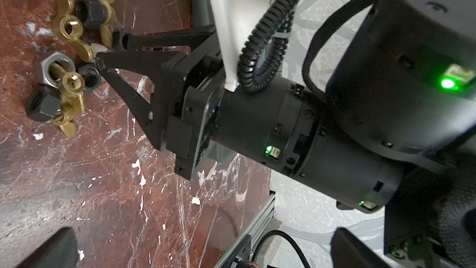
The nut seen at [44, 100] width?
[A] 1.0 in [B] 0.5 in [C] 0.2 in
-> [A]
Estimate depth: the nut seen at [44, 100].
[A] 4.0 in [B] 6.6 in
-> [B]
